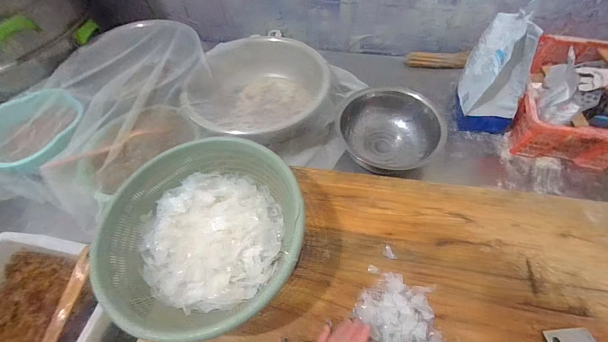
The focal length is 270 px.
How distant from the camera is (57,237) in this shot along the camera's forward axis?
666 millimetres

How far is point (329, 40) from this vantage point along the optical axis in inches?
37.45

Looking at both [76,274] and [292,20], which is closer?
[76,274]

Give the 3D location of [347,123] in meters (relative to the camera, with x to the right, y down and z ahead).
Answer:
(0.116, -0.124, 0.705)

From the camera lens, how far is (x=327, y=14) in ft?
2.89

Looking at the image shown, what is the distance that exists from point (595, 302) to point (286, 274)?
0.52 meters

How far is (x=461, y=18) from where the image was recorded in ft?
2.66

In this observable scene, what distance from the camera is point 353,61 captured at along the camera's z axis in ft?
3.26

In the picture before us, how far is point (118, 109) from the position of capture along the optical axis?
2.170ft

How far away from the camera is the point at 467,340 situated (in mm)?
424

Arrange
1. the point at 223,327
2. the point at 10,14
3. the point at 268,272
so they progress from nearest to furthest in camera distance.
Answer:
the point at 223,327
the point at 268,272
the point at 10,14

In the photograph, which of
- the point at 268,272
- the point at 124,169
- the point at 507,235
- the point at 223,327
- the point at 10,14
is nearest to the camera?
the point at 223,327

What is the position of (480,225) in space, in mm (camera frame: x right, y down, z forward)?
(343, 106, 518)

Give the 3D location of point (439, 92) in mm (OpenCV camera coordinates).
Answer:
(431, -249, 848)

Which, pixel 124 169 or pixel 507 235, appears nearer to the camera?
pixel 507 235

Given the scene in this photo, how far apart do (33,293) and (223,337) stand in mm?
363

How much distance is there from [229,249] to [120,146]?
1.147 feet

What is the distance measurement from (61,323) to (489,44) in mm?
1041

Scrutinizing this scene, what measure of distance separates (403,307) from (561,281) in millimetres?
283

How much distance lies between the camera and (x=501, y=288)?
1.517 feet

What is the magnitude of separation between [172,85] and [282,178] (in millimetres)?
439

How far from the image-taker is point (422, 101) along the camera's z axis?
2.189 feet

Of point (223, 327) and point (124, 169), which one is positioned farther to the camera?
point (124, 169)
